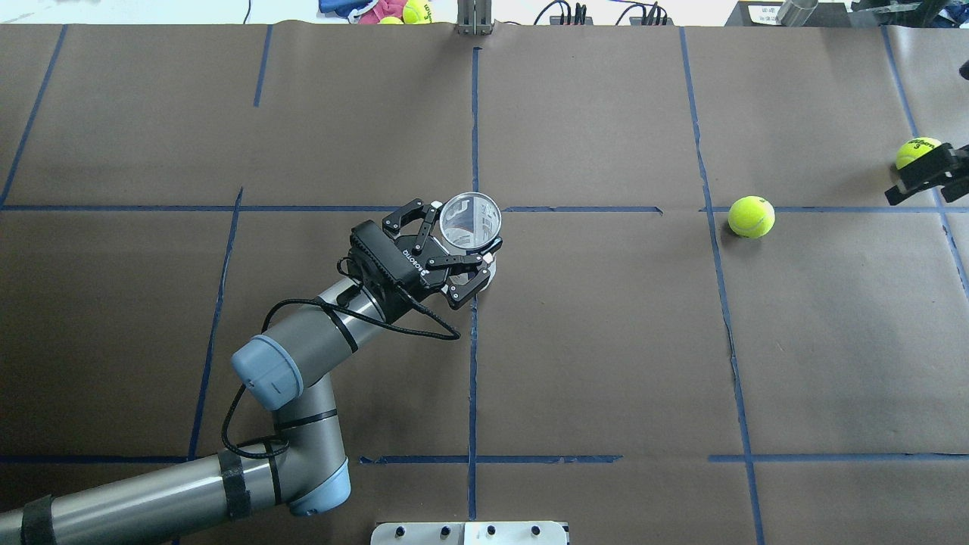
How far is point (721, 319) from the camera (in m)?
0.830
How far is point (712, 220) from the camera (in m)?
0.894
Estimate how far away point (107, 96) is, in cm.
97.6
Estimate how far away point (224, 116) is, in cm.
96.3
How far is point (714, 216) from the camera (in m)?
0.895
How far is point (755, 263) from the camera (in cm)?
86.2
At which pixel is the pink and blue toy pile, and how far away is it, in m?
(357, 12), 1.164 m
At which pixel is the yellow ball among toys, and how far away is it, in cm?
(415, 12), 111.6 cm
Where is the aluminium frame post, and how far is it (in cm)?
(473, 16), 99.0 cm
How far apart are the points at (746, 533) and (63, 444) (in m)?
0.970
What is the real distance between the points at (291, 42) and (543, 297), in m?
0.684
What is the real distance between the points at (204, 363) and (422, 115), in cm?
54.7
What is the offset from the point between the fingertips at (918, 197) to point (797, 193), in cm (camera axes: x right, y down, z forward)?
-3.3, -3.7, 21.5
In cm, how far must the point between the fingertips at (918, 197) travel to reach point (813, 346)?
25.5
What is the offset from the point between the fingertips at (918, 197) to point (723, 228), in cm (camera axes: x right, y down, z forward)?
-17.1, 2.5, 19.1
